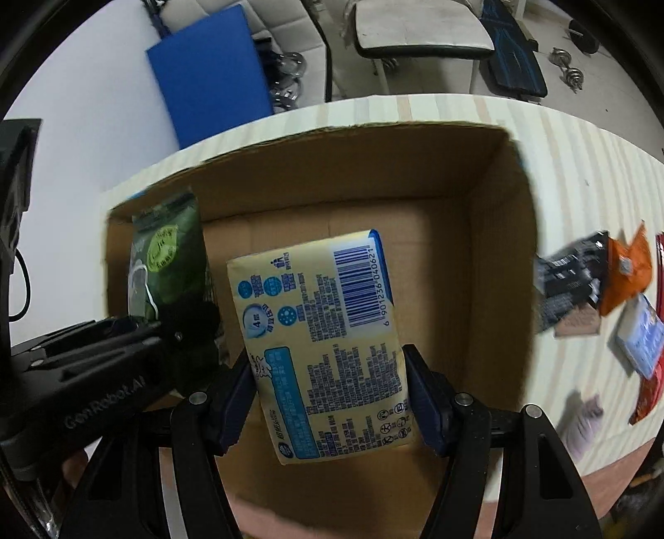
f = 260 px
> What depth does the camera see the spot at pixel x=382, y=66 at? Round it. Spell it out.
fifty-nine centimetres
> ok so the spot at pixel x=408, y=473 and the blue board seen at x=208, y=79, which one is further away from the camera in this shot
the blue board seen at x=208, y=79
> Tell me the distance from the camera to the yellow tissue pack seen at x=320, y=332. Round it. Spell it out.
nine centimetres
